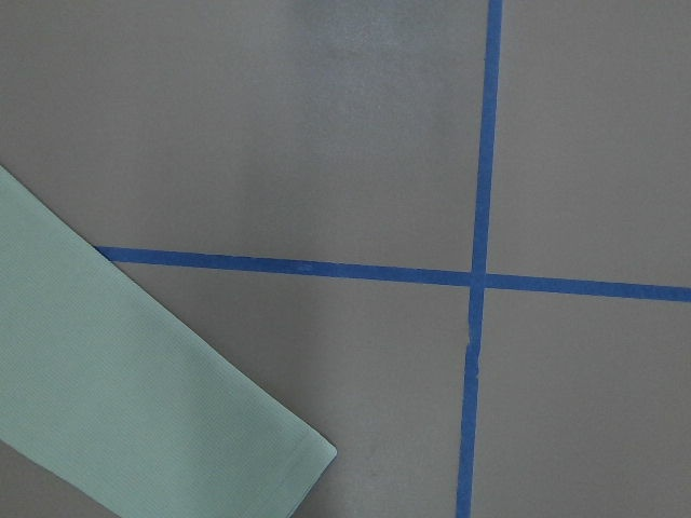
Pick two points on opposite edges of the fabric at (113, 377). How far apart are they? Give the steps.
True size: about 13.6 cm
Endpoints: (41, 464), (168, 313)
Size in pixels = sqrt((168 - 41)^2 + (464 - 313)^2) = 197 px
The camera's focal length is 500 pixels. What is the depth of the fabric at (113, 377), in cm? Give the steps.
Distance from the camera = focal length * true size / size in pixels = 500 * 13.6 / 197 = 34.5 cm
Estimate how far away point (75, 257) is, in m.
0.35
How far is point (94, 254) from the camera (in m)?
0.35
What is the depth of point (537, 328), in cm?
34.6
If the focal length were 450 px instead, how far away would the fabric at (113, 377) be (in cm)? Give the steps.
Distance from the camera = focal length * true size / size in pixels = 450 * 13.6 / 197 = 31.1 cm
